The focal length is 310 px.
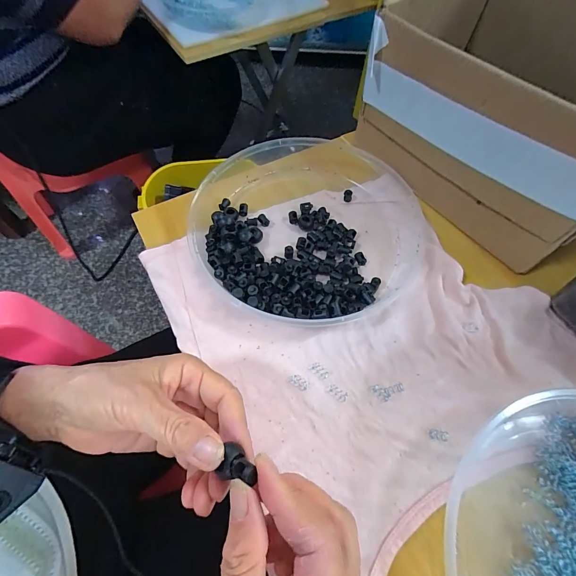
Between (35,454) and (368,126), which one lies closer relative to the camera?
(35,454)

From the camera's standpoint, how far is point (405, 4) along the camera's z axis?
318mm

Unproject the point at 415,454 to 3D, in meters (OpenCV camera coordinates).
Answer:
(0.101, 0.132, 0.247)

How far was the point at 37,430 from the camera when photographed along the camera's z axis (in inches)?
8.02

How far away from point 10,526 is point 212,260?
0.258 metres

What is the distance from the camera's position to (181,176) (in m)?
0.626

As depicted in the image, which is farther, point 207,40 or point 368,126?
point 207,40

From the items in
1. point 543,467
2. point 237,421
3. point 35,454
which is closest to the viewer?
point 237,421

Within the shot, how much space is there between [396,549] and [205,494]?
148 millimetres

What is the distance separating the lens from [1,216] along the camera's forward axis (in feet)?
3.003

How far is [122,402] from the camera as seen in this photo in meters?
0.182

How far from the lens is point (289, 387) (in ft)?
0.893

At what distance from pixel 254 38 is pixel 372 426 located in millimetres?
676

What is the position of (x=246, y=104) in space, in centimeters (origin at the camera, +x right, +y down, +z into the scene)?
(-18.9, -83.0, 140.4)

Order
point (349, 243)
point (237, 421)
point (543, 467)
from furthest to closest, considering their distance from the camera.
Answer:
point (349, 243)
point (543, 467)
point (237, 421)

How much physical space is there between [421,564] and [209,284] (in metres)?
0.282

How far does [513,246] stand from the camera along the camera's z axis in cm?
32.1

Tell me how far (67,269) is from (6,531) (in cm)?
83.9

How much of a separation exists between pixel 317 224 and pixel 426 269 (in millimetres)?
128

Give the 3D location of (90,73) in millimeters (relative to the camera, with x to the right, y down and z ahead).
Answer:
(-355, -386, 560)

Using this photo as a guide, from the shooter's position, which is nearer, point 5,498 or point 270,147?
point 5,498

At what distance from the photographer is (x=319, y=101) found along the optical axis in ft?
4.839

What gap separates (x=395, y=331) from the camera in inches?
11.71
